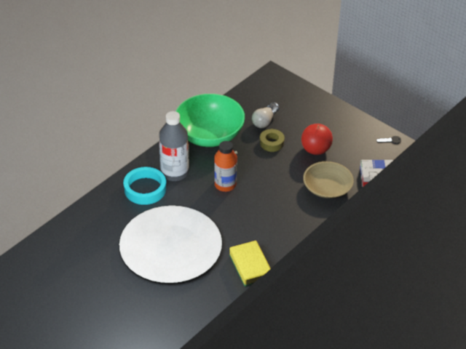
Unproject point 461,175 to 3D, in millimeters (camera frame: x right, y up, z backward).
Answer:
(426, -2, -2009)

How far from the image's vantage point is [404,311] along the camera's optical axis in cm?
214.9

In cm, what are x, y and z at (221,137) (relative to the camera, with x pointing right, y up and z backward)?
(-2.6, 8.5, -249.5)

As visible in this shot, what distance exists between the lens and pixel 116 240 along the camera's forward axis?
2340 mm

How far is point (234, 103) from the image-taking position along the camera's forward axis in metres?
2.59

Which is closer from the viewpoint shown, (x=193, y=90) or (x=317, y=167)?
(x=317, y=167)

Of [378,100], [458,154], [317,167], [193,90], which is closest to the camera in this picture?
[458,154]

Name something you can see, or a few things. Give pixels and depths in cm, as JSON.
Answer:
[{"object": "sponge", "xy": [249, 262], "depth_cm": 226.6}]

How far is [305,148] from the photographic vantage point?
8.264 feet

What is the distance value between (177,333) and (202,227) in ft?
0.93

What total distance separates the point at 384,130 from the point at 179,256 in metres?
0.63

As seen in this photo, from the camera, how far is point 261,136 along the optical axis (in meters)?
2.55

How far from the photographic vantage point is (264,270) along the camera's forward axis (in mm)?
2250

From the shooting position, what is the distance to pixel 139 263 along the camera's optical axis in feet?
7.48

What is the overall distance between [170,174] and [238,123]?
0.23 meters

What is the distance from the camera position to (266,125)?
8.471ft

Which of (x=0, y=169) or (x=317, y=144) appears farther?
(x=0, y=169)

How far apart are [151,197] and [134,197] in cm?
3.9
